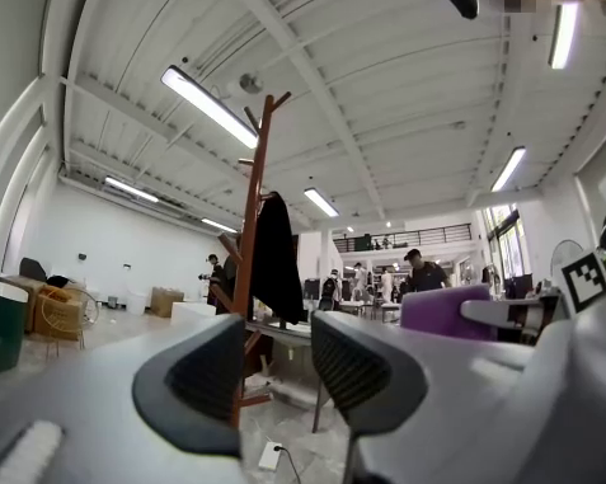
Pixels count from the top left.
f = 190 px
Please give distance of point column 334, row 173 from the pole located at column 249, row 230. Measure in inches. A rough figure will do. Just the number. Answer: 110
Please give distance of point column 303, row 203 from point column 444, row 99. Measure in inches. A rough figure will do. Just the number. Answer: 123
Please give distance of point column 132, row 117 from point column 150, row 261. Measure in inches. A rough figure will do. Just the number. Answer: 138
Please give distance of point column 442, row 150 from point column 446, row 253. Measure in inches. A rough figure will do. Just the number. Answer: 116
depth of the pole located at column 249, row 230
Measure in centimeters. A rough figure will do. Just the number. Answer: 43
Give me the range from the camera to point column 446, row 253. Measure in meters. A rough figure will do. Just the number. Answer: 4.22
